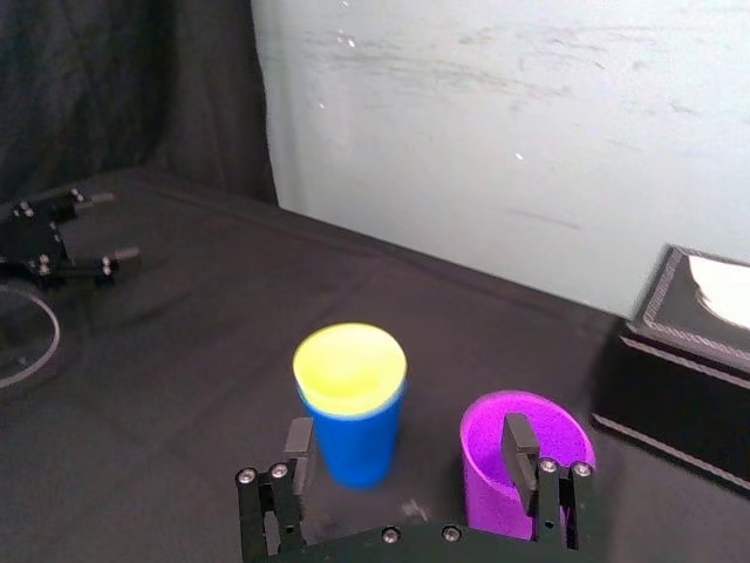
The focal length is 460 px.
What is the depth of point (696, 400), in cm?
27.6
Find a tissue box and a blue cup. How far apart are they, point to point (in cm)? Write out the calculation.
Tissue box: pixel (673, 366), depth ≈ 27.5 cm
Blue cup: pixel (349, 366), depth ≈ 27.4 cm
Gap in the image plane ≈ 19.4 cm
Depth gap = 27.5 - 27.4 = 0.1 cm
Straight-line distance = √(gap in the image plane² + depth gap²) = √(19.4² + 0.1²) = 19.4 cm
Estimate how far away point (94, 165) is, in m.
0.789
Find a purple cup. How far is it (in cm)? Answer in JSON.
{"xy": [493, 503], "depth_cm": 22.4}
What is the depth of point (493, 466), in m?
0.281
